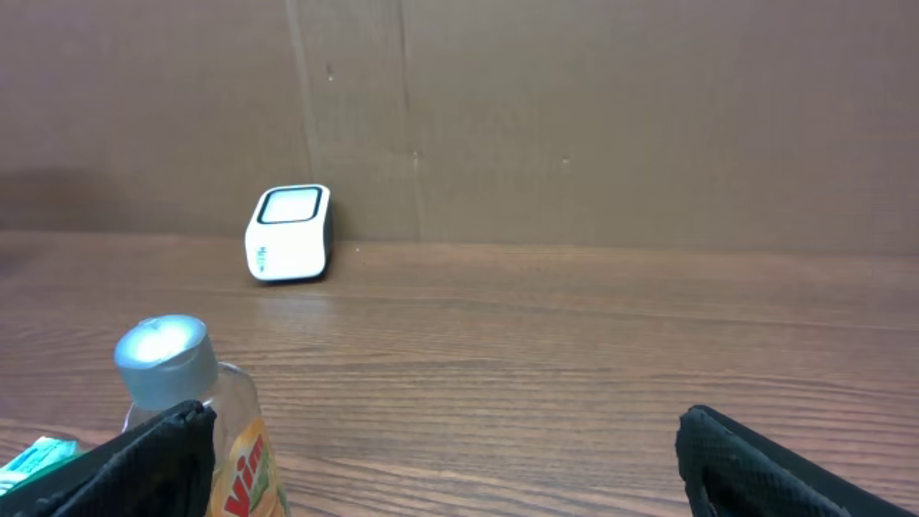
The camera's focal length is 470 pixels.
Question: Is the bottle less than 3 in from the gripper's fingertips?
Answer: no

